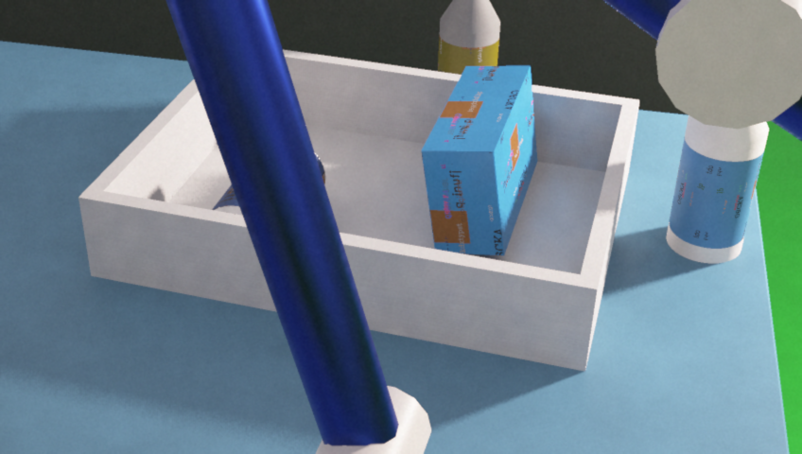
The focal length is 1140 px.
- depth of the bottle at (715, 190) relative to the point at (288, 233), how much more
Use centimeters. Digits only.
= 40.6
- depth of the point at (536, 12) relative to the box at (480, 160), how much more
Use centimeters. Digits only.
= 54.4
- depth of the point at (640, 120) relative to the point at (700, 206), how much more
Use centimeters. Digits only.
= 23.3
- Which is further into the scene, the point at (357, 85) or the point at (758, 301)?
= point at (357, 85)
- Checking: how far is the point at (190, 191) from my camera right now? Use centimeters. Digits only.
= 102.1
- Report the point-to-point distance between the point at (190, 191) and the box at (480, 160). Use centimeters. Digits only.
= 28.5
